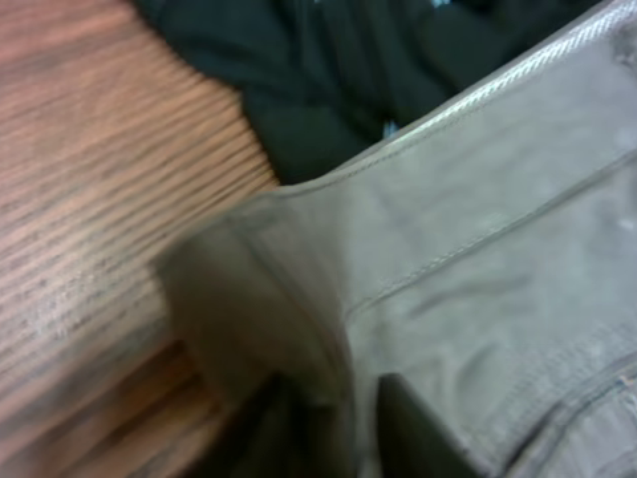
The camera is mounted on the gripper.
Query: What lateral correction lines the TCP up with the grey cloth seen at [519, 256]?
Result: 5.9 centimetres right.
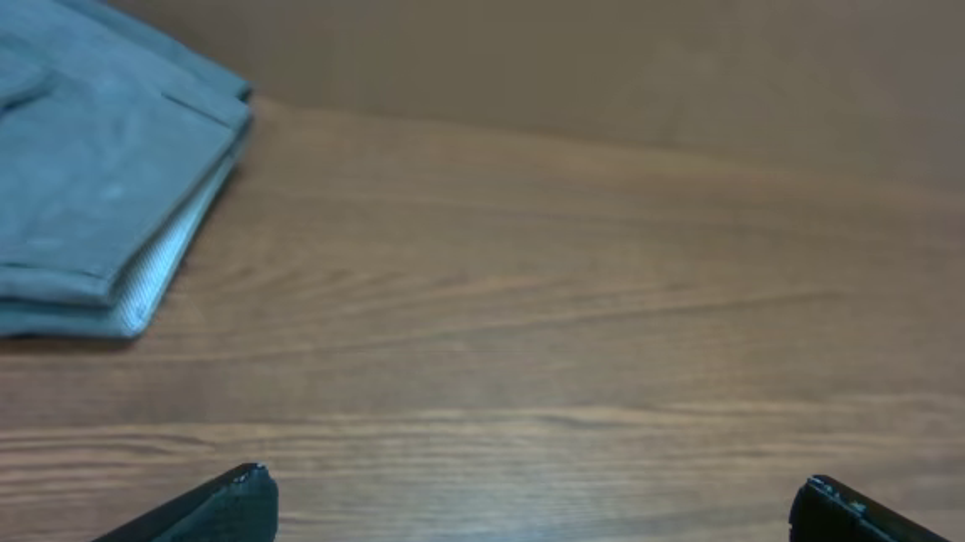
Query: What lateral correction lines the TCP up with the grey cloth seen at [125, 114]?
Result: 26.3 centimetres left.
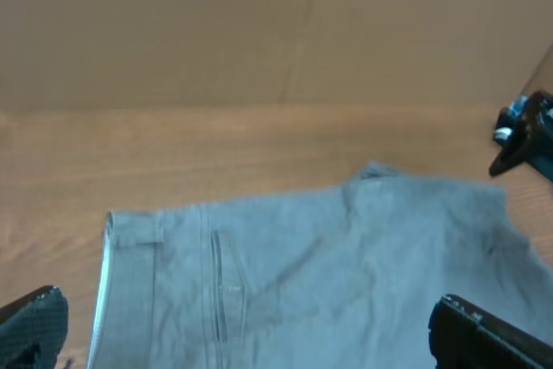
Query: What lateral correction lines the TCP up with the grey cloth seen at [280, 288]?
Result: 2.9 centimetres right.
